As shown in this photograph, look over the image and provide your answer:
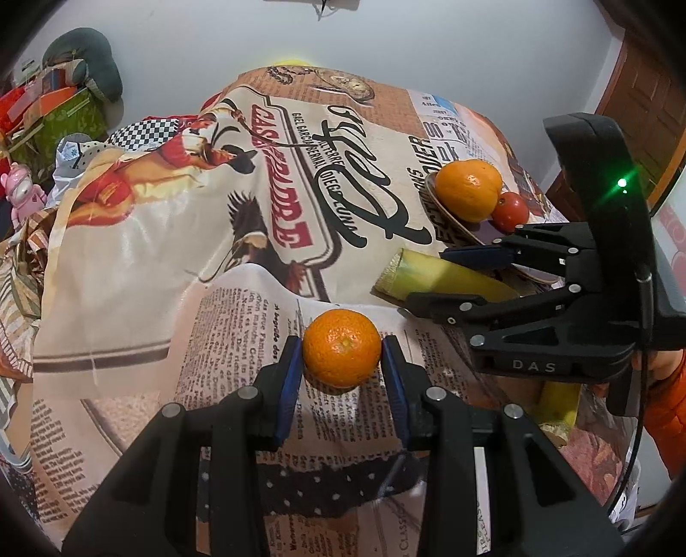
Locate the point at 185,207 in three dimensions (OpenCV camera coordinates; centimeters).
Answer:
(-11.3, -5.0, 16.0)

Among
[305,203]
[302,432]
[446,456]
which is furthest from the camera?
[305,203]

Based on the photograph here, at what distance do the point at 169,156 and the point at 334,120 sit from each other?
23.9 centimetres

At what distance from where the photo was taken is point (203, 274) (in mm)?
162

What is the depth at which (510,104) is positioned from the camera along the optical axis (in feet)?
3.713

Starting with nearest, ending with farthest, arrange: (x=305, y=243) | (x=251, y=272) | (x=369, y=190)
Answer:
(x=251, y=272) < (x=305, y=243) < (x=369, y=190)

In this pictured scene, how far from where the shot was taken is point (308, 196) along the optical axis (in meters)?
0.226

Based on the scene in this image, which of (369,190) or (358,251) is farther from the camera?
(369,190)

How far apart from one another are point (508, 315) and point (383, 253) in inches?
4.40

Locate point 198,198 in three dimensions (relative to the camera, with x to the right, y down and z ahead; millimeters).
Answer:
(-107, -58, 168)

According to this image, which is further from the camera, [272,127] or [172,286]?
[272,127]

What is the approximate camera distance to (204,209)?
0.169 meters

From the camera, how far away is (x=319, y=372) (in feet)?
0.354

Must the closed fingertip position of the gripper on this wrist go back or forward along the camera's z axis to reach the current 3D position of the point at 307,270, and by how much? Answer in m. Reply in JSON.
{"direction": "forward", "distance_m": 0.050}

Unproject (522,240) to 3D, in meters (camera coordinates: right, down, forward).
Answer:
(0.125, -0.025, 0.153)

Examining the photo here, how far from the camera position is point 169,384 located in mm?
120

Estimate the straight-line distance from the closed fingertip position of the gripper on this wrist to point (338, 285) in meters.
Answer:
0.057

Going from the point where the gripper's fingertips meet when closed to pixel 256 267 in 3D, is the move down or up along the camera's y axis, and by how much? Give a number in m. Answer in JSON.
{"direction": "up", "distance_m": 0.040}

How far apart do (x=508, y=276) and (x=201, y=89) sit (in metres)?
1.368

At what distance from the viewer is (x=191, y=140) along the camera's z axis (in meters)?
0.180

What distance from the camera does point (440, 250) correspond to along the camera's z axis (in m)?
0.223

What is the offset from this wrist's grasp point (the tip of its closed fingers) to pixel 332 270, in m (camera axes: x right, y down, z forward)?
(-0.008, -0.039, 0.055)

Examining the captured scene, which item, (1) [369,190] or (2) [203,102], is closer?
(1) [369,190]

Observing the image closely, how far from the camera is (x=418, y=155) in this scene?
0.352 m

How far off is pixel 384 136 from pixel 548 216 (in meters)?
0.313

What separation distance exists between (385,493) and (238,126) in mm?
342

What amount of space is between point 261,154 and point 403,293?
0.591 feet
